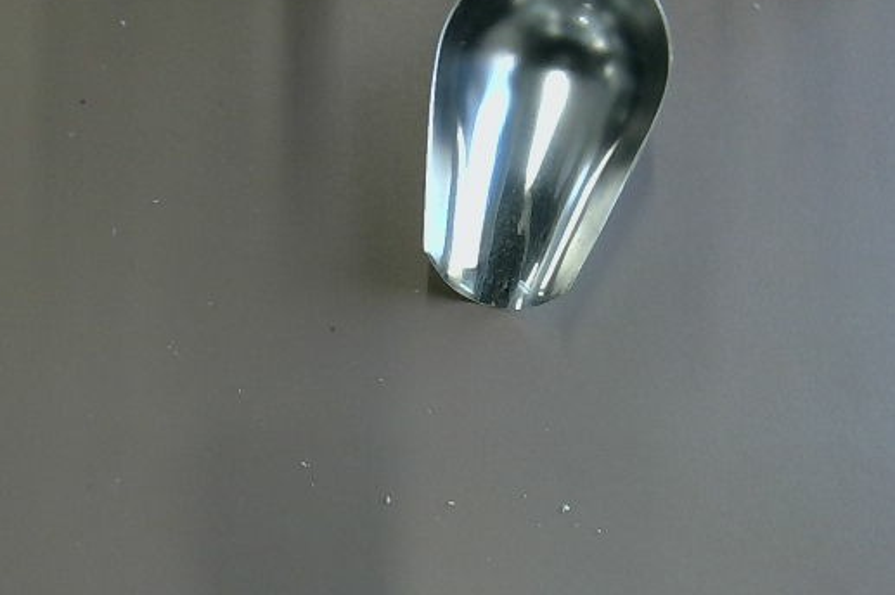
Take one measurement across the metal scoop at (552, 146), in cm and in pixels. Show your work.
True size ≈ 8.8 cm
Opposite edges: (430, 138), (637, 152)
Apparent size = √((637 − 430)² + (152 − 138)²) = 207 px
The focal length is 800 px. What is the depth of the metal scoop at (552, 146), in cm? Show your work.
Depth = focal length × true size / apparent size = 800 × 8.8 / 207 = 34.0 cm
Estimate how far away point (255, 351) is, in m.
0.377
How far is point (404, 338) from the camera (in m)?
0.371
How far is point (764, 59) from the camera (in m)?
0.362
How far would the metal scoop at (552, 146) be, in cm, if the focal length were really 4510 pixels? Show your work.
Depth = focal length × true size / apparent size = 4510 × 8.8 / 207 = 191.7 cm
